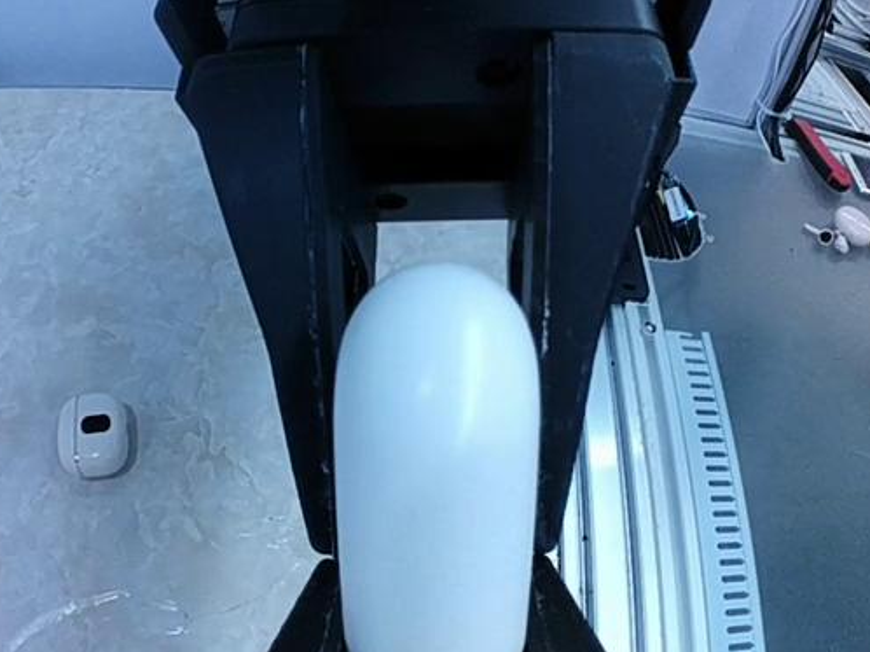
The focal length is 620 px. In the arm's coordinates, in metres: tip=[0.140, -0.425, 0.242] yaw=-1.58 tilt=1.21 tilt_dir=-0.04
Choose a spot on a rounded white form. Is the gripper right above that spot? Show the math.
Rounded white form: pixel (439, 399)
Going straight down, the gripper lands at: (430, 583)
Offset right in the image ~ -0.003 m
Offset up in the image ~ 0.004 m
Image right, in the arm's axes = (cos(yaw), sin(yaw)) = (cos(-1.58), sin(-1.58)) = (-0.009, -1.000)
Image up, in the arm's axes = (-sin(yaw), cos(yaw)) = (1.000, -0.009)
Move = offset right * image right + offset up * image up = -0.003 * (-0.009, -1.000) + 0.004 * (1.000, -0.009) = (0.004, 0.003) m
Target = tip + move = (0.140, -0.425) + (0.004, 0.003) = (0.144, -0.422) m
Distance to move = sqrt(0.004**2 + 0.003**2) = 0.005 m
Lined up (within 0.02 m)? 0.005 < 0.02, so yes
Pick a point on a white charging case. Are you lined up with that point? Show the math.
White charging case: pixel (93, 432)
Going straight down, the gripper lands at: (430, 583)
Offset right in the image ~ -0.181 m
Offset up in the image ~ 0.128 m
Image right, in the arm's axes = (cos(yaw), sin(yaw)) = (cos(-1.58), sin(-1.58)) = (-0.009, -1.000)
Image up, in the arm's axes = (-sin(yaw), cos(yaw)) = (1.000, -0.009)
Move = offset right * image right + offset up * image up = -0.181 * (-0.009, -1.000) + 0.128 * (1.000, -0.009) = (0.130, 0.180) m
Target = tip + move = (0.140, -0.425) + (0.130, 0.180) = (0.270, -0.245) m
Distance to move = sqrt(0.130**2 + 0.180**2) = 0.222 m
Lined up (within 0.02 m)? 0.222 >= 0.02, so no
